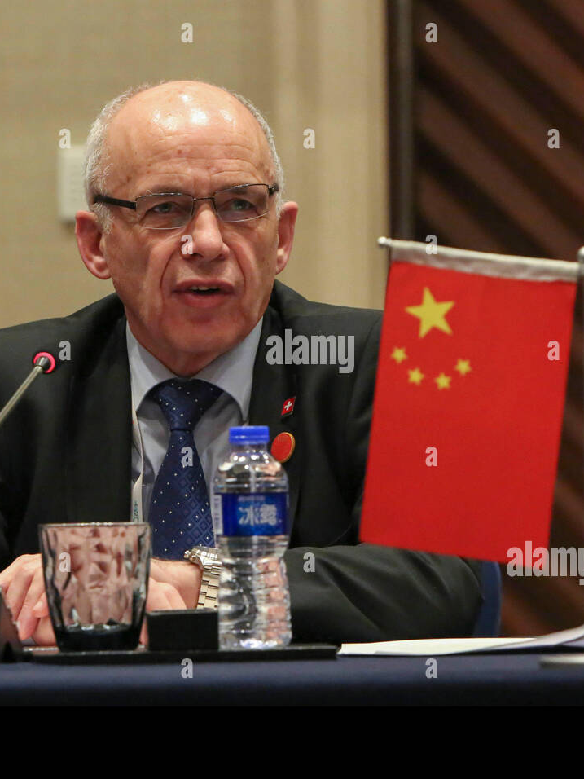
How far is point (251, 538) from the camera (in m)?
3.577
